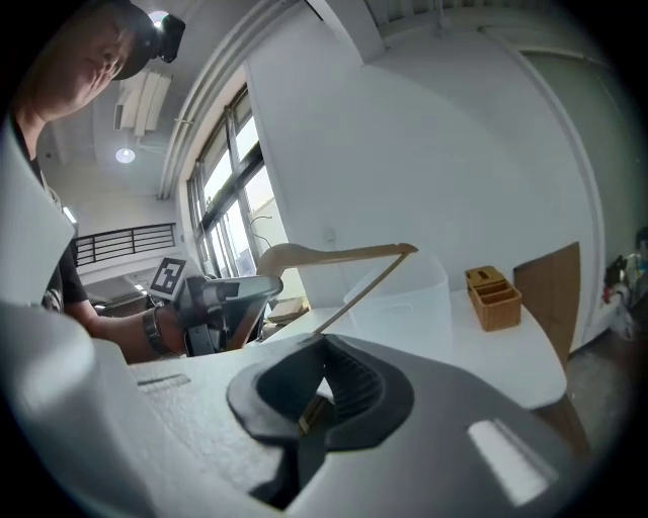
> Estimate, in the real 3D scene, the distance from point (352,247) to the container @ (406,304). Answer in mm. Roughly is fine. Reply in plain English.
Around 745 millimeters.
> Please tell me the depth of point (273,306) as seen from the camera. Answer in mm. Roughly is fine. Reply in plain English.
Around 2036 millimeters.
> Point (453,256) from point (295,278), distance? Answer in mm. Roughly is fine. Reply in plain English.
My estimate is 1524 millimeters.
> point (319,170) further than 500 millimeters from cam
Yes.
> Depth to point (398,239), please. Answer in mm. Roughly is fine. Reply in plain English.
Roughly 854 millimeters from the viewpoint.
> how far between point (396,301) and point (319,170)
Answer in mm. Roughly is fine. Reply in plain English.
1054 millimeters
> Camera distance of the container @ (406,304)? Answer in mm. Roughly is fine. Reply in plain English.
That's 289 millimeters.
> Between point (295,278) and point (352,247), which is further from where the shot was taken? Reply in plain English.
Point (295,278) is the more distant one.
